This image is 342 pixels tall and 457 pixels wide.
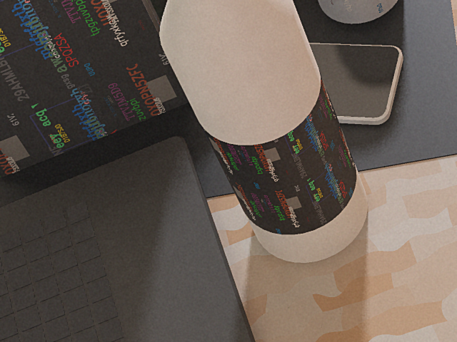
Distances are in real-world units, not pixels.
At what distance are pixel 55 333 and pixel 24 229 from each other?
0.101 meters

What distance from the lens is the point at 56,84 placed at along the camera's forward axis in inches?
49.75

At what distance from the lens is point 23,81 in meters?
1.252

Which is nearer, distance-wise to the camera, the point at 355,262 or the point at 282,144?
the point at 282,144

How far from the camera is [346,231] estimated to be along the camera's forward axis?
1.196 metres

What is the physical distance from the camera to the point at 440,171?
1.223 meters

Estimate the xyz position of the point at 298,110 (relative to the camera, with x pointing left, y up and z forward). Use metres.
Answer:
(-0.045, 0.040, 1.075)

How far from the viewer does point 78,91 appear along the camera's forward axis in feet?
4.189

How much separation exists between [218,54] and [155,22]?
10.10 inches

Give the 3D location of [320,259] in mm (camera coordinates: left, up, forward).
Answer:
(-68, -65, 1206)

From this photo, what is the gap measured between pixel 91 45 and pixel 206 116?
197 millimetres

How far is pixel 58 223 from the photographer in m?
1.274

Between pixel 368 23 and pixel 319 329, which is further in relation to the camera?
pixel 368 23

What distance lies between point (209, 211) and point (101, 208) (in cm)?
8.7

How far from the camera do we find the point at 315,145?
111.0cm

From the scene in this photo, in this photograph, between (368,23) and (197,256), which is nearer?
(197,256)

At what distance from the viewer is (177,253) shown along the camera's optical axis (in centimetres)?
123.0

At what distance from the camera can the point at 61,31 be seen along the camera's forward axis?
4.007 feet

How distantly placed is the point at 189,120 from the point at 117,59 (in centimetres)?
8.7

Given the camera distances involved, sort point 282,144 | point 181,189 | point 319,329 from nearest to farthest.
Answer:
1. point 282,144
2. point 319,329
3. point 181,189

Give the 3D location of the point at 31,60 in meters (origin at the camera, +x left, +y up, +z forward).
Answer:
(0.147, 0.083, 1.237)

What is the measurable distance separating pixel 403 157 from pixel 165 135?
0.197 m

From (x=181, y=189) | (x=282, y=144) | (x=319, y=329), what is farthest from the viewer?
(x=181, y=189)
